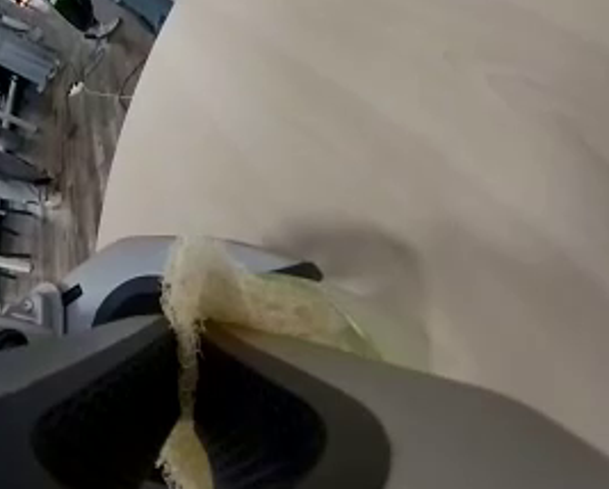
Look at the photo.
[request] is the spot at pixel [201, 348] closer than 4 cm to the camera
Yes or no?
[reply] no
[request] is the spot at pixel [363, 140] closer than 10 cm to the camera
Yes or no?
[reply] no
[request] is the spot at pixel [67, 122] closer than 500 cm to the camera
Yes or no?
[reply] yes
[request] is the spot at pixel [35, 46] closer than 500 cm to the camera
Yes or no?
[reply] yes
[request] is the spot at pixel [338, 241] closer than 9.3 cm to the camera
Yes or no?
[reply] no
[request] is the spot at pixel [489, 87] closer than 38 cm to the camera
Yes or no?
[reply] yes
